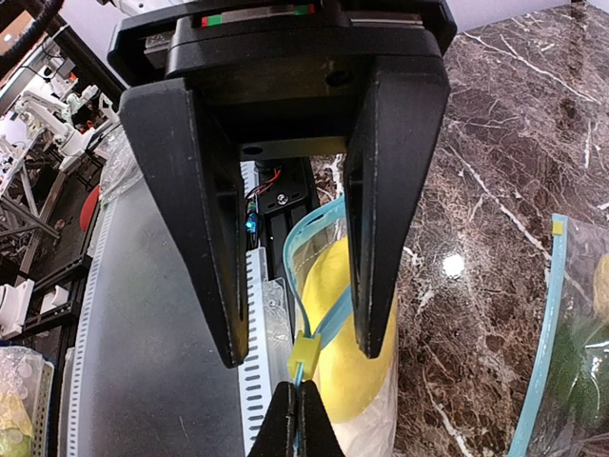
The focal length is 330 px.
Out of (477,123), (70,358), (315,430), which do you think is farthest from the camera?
(70,358)

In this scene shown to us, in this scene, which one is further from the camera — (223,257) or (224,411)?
(224,411)

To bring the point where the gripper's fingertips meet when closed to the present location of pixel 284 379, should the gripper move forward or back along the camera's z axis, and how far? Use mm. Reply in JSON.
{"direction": "forward", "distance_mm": 210}

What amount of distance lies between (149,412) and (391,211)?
41.8 centimetres

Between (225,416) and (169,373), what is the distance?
0.105m

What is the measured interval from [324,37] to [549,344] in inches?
10.13

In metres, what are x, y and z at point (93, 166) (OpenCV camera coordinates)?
(-2.226, -0.695, 3.084)

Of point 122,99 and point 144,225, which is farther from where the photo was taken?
point 144,225

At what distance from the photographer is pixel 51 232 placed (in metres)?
2.656

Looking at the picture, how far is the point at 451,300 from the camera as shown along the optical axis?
27.5 centimetres

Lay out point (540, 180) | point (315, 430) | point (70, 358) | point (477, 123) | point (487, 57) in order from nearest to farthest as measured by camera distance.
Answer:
point (315, 430), point (540, 180), point (477, 123), point (487, 57), point (70, 358)

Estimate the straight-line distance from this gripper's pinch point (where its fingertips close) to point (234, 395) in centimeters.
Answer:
26.3

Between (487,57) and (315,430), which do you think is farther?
(487,57)

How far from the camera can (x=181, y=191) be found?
0.073 metres

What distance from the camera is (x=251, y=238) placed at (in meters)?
0.427

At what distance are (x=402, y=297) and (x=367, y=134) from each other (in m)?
0.256

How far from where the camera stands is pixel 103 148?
0.834 metres

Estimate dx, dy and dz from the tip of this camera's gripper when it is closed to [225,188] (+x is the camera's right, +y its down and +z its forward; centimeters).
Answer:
(-2.4, -6.6, 1.5)

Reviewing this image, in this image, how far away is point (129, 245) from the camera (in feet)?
1.821

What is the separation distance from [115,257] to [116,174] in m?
0.257

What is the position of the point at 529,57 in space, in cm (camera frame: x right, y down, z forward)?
(37.2, -27.3, 37.7)

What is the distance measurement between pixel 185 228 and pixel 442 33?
0.087 m

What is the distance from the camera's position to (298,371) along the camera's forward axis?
0.095 metres

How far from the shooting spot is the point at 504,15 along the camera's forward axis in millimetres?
447

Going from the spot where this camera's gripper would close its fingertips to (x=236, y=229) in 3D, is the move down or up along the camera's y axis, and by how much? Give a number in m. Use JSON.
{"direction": "up", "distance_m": 0.052}

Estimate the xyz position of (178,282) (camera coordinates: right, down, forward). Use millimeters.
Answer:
(-167, 76, 442)

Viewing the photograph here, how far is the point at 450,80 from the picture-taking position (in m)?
0.423
